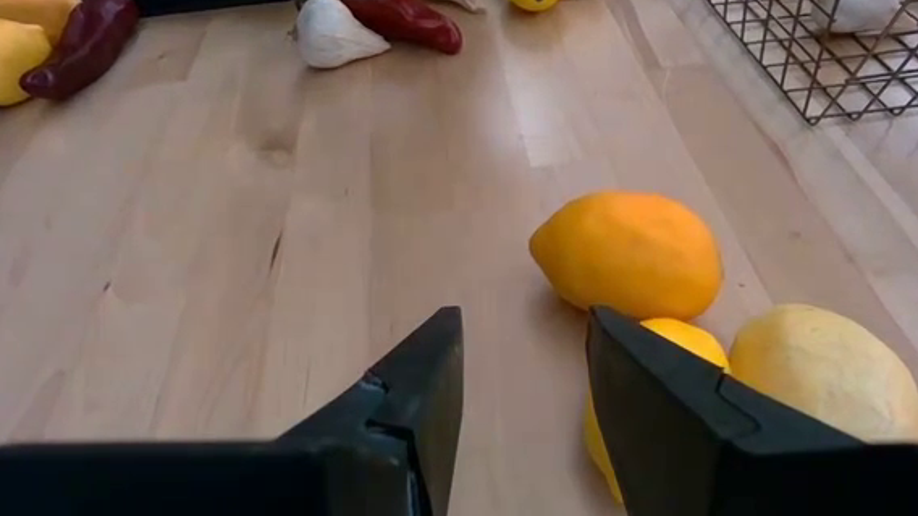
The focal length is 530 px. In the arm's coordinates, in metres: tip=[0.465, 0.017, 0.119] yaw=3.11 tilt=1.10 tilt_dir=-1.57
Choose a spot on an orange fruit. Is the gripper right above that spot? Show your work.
Orange fruit: pixel (626, 253)
Spot straight below the gripper: (522, 501)
Error right in the image ≈ 0.047 m
Error up in the image ≈ 0.077 m
Image right, in the arm's axes = (cos(yaw), sin(yaw)) = (cos(3.11), sin(3.11)) = (-1.000, 0.032)
Image up, in the arm's axes = (-sin(yaw), cos(yaw)) = (-0.032, -1.000)
Move = error right · image right + error up · image up = 0.047 · (-1.000, 0.032) + 0.077 · (-0.032, -1.000) = (-0.049, -0.075) m
Goal = tip + move = (0.465, 0.017) + (-0.049, -0.075) = (0.416, -0.058) m
Length of the move = √((-0.049)² + (-0.075)²) = 0.090 m
Lined up (within 0.02 m)? 0.090 ≥ 0.02, so no
